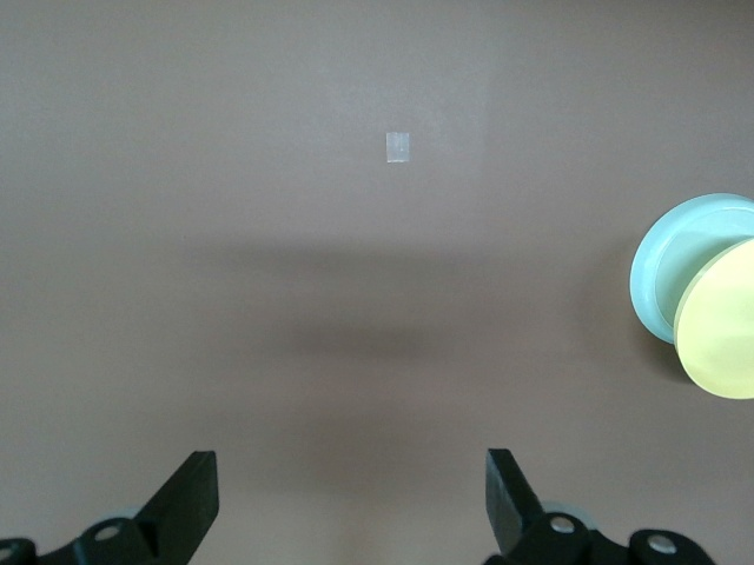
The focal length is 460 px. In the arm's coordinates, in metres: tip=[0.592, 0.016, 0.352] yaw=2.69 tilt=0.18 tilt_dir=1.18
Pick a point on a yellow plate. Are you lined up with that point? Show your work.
Yellow plate: pixel (713, 324)
Going straight down, the gripper lands at: (367, 258)
Error right in the picture ≈ 0.333 m
Error up in the picture ≈ -0.051 m
Picture right, in the arm's axes = (cos(yaw), sin(yaw)) = (cos(2.69), sin(2.69)) = (-0.900, 0.436)
Picture up, in the arm's axes = (-sin(yaw), cos(yaw)) = (-0.436, -0.900)
Move = error right * picture right + error up * picture up = 0.333 * (-0.900, 0.436) + (-0.051) * (-0.436, -0.900) = (-0.277, 0.191) m
Goal = tip + move = (0.592, 0.016) + (-0.277, 0.191) = (0.315, 0.207) m
Length of the move = sqrt((-0.277)^2 + 0.191^2) = 0.336 m
Lined up (within 0.02 m)? 0.336 >= 0.02, so no
